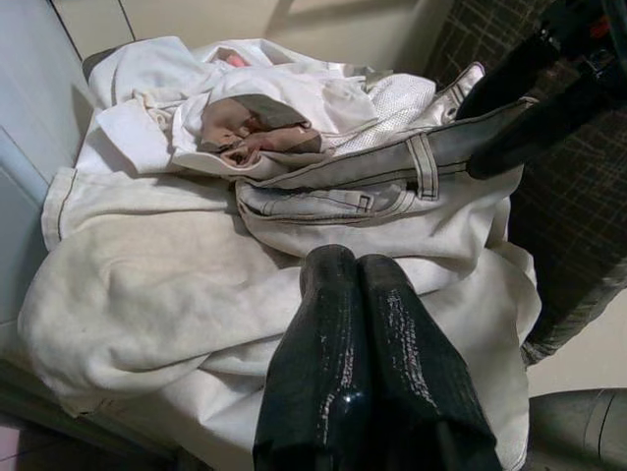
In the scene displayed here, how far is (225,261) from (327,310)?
0.203 m

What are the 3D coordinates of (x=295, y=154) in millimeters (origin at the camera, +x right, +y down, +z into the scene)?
(-15, -65, 324)

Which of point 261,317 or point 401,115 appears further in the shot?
point 401,115

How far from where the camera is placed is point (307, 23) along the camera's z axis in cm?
46.9

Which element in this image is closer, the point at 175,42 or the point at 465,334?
the point at 465,334

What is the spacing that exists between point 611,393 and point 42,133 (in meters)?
0.513

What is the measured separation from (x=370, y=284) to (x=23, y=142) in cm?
28.7

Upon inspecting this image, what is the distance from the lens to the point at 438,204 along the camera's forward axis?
10.25 inches

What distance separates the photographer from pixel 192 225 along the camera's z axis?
286 mm

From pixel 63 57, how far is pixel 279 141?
0.770 feet

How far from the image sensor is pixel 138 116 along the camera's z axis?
0.311 metres

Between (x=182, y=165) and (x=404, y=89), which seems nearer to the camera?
(x=182, y=165)

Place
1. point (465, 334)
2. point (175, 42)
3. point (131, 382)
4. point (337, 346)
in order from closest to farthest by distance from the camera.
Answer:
point (337, 346), point (131, 382), point (465, 334), point (175, 42)

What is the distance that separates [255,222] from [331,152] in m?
0.093

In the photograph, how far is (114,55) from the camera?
333 millimetres

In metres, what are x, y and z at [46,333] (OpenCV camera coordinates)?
(-0.144, 0.053, 0.216)

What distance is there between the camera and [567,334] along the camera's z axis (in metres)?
0.419

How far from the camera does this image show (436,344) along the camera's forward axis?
6.4 cm

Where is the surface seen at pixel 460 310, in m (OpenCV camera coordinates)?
(0.103, 0.052, 0.279)

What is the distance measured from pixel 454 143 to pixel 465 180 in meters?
0.025

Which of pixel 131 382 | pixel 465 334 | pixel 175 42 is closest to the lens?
pixel 131 382

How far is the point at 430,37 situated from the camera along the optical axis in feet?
1.782

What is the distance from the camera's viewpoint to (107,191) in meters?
0.276
